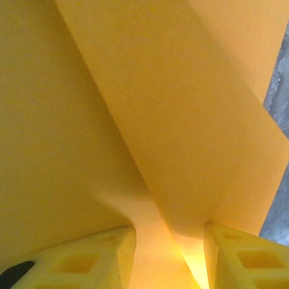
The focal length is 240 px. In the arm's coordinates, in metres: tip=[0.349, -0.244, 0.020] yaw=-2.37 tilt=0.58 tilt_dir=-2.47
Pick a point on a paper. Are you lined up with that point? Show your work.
Paper: pixel (165, 109)
Going straight down, the gripper lands at: (160, 231)
Gap right in the image: about 0.003 m
Gap up in the image: about 0.050 m
Image right, in the arm's axes = (cos(yaw), sin(yaw)) = (cos(-2.37), sin(-2.37)) = (-0.717, -0.697)
Image up, in the arm's axes = (-sin(yaw), cos(yaw)) = (0.697, -0.717)
Move = gap right * image right + gap up * image up = 0.003 * (-0.717, -0.697) + 0.050 * (0.697, -0.717) = (0.033, -0.038) m
Goal = tip + move = (0.349, -0.244) + (0.033, -0.038) = (0.382, -0.282) m
Distance to move = sqrt(0.033^2 + (-0.038)^2) = 0.050 m
Lined up (within 0.02 m)? 0.050 >= 0.02, so no
